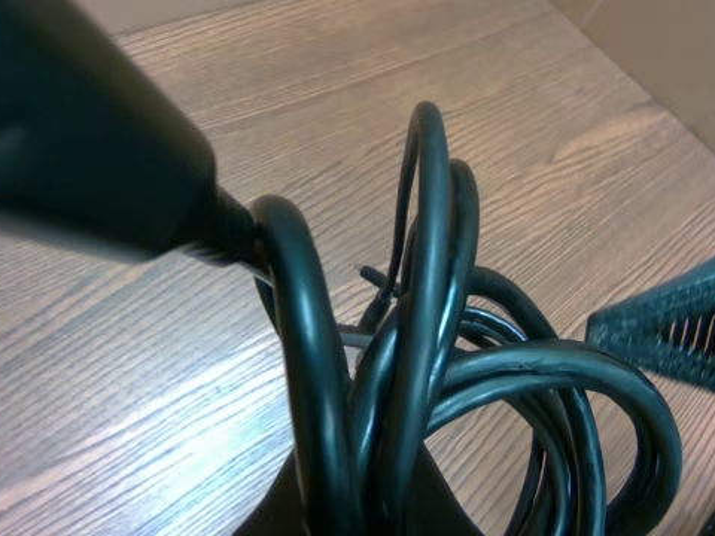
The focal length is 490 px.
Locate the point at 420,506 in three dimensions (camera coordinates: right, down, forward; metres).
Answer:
(0.008, 0.030, 0.061)

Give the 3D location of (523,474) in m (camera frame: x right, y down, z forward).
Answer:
(0.142, 0.176, 0.408)

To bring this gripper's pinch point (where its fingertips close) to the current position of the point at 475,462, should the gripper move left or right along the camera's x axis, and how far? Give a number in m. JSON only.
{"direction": "right", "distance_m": 0.098}

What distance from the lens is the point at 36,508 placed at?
1.081ft

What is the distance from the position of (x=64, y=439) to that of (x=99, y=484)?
4.1 cm

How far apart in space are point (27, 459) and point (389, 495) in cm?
37.3

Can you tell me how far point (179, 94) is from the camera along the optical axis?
515 millimetres

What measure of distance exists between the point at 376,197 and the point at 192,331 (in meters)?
0.23

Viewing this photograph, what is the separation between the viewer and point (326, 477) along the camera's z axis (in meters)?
0.07

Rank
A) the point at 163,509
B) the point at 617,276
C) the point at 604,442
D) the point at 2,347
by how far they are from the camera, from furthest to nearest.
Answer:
the point at 617,276
the point at 604,442
the point at 2,347
the point at 163,509

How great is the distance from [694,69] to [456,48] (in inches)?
12.95

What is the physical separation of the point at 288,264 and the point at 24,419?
382mm

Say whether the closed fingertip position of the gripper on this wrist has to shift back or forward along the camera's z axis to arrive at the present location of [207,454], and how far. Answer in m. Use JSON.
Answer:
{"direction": "forward", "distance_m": 0.271}

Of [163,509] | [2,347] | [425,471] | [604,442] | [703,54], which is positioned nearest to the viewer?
[425,471]

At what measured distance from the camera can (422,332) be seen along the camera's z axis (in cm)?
7.5

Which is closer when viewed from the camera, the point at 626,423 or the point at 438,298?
the point at 438,298

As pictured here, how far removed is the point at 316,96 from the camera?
1.827ft

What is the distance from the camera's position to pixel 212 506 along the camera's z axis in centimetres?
35.1

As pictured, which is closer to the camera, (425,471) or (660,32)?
(425,471)

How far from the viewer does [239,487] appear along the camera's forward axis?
1.182ft

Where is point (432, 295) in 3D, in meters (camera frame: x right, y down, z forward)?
(0.012, 0.004, 0.074)

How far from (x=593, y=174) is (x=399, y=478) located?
0.62 meters

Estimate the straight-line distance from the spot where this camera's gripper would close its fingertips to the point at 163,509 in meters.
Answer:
0.32

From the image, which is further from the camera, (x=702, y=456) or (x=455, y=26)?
(x=455, y=26)

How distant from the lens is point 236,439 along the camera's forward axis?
37.5cm

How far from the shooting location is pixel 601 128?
643 mm

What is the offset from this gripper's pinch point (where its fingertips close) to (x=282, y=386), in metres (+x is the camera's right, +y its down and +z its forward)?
(-0.064, 0.063, 0.305)
